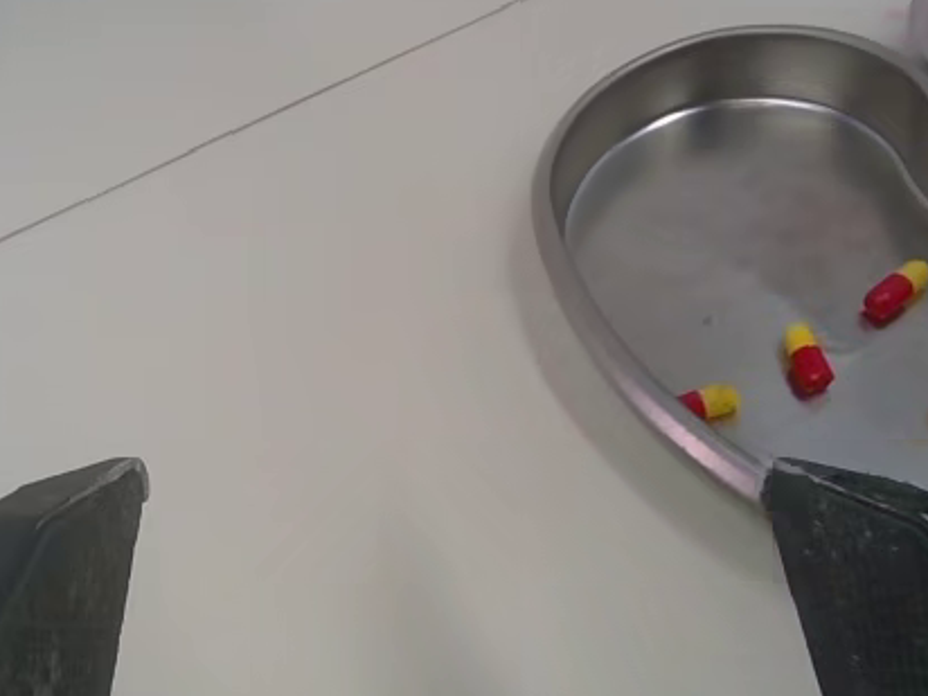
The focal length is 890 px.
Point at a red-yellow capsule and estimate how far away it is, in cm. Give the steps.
Pixel: (908, 280)
Edges: (867, 318), (927, 263)
Apparent size = √((927 − 867)² + (318 − 263)²) = 81 px
True size ≈ 2.1 cm
Distance from the camera = focal length × true size / apparent size = 890 × 2.1 / 81 = 23.1 cm
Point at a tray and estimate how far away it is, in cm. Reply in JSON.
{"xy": [728, 190], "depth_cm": 26.4}
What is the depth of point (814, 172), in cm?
25.7
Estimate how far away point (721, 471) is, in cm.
18.4
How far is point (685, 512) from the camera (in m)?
0.207
